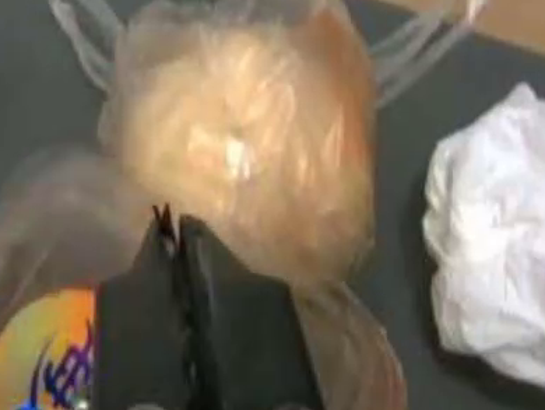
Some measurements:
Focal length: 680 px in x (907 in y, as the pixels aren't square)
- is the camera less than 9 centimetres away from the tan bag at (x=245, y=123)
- no
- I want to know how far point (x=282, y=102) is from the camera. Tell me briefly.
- Around 18.8 centimetres.
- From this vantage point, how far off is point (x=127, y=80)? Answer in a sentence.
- That's 20.3 centimetres.
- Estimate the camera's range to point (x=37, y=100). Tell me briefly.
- 27.5 centimetres.
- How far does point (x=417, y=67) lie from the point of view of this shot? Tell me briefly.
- 29.0 centimetres or so.
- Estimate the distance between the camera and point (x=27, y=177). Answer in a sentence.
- Point (x=27, y=177) sits about 23.6 centimetres away.
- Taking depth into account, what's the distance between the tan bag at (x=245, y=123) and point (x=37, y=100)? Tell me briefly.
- Estimated: 12.8 centimetres.
